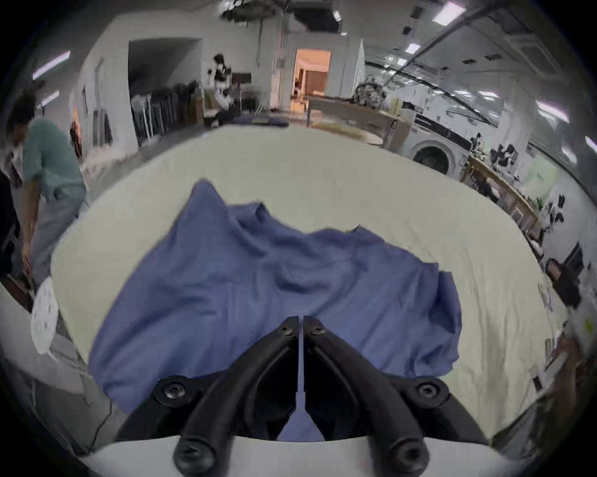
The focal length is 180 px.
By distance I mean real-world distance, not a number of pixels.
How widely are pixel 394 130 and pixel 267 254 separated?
160.2cm

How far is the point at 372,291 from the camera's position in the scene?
0.236 metres

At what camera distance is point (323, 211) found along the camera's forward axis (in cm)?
34.2

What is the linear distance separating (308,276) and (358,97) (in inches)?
64.96

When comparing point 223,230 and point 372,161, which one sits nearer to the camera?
point 223,230

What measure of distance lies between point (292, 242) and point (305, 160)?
327 millimetres

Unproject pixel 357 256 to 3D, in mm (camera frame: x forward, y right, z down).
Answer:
(274, 95, 28)

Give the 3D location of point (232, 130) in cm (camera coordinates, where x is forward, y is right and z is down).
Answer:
(66.3, -29.0, -47.7)

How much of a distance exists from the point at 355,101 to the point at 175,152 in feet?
4.860

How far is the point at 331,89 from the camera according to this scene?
4.366 meters

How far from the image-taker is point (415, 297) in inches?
9.01

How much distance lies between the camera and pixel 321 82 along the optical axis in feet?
14.150

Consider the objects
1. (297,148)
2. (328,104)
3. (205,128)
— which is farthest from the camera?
(205,128)

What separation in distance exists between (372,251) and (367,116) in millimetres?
1437

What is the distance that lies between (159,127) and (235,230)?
4646 millimetres

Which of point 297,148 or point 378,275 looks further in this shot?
point 297,148

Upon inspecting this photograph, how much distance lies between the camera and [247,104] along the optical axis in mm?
4071

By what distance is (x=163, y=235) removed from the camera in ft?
0.843

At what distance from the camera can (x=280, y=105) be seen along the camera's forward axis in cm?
507.9

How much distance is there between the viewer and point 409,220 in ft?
1.228

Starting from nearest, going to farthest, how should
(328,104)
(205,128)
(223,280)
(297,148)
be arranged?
(223,280)
(297,148)
(328,104)
(205,128)

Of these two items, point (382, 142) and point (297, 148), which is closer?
point (297, 148)

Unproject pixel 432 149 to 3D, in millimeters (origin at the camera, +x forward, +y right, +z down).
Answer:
(1069, 1092, -727)
